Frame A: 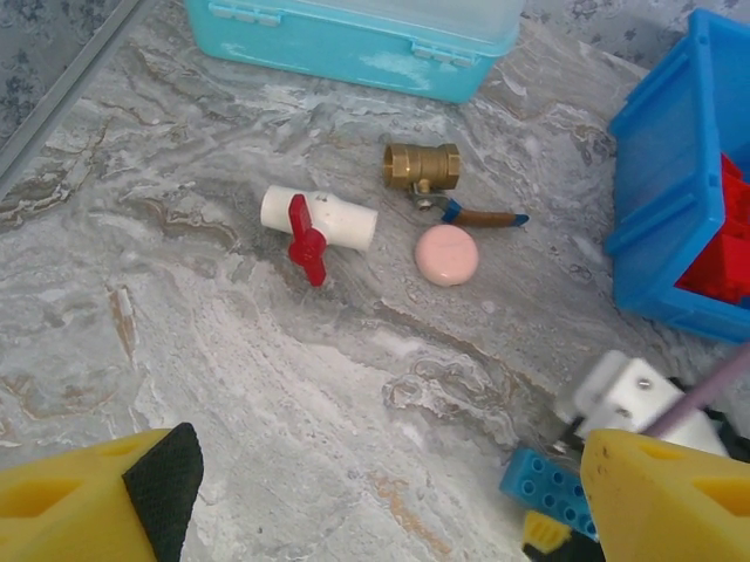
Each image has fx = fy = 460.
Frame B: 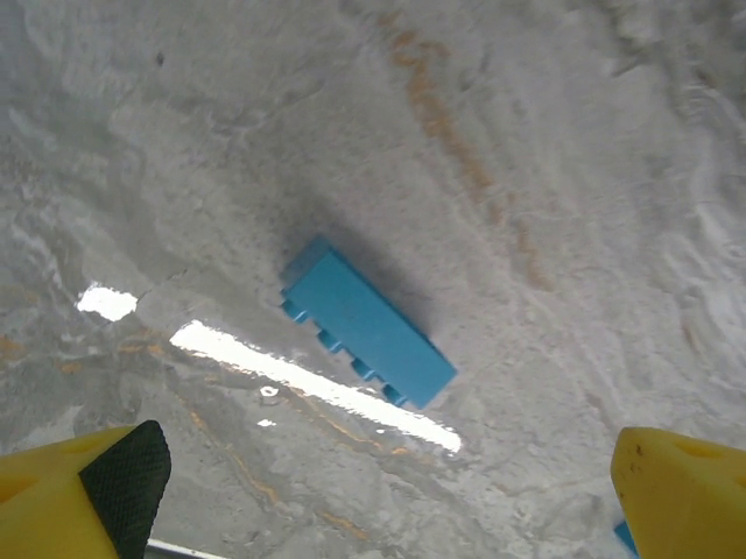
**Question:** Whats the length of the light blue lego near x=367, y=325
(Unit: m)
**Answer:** 0.069

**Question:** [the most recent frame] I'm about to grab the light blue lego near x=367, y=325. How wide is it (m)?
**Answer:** 0.022

